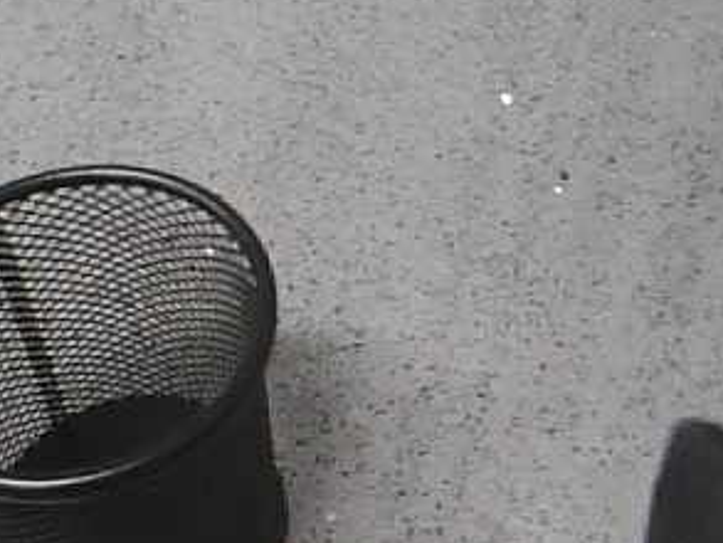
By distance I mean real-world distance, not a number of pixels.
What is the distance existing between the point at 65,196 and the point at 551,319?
16.2 centimetres

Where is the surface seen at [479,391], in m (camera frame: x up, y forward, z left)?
(-0.035, 0.365, -0.035)

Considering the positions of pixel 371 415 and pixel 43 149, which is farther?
pixel 43 149

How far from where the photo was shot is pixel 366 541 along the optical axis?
0.334 meters

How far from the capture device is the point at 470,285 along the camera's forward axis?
391 mm

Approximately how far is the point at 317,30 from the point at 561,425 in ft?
0.652

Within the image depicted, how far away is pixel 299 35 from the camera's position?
0.474 m

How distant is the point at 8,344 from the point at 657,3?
297 millimetres

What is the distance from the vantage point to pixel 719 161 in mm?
425

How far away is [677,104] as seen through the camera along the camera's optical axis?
1.457 feet

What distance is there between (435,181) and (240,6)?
0.415 ft

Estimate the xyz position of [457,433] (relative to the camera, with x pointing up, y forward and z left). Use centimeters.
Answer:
(-4.7, 35.6, -2.8)

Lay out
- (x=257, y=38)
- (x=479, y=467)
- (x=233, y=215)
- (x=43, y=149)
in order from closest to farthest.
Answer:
(x=233, y=215)
(x=479, y=467)
(x=43, y=149)
(x=257, y=38)

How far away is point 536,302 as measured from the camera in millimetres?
386

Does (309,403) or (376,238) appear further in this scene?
(376,238)

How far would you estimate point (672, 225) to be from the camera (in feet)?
1.332

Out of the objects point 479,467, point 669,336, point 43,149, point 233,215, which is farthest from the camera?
point 43,149

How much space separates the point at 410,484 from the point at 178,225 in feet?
0.341

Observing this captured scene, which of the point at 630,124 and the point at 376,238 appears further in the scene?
the point at 630,124

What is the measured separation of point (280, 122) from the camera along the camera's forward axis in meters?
0.442

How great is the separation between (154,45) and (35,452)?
19.1cm

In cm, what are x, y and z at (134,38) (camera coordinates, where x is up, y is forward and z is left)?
(9.3, 47.5, 9.1)

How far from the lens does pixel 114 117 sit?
44.4 cm
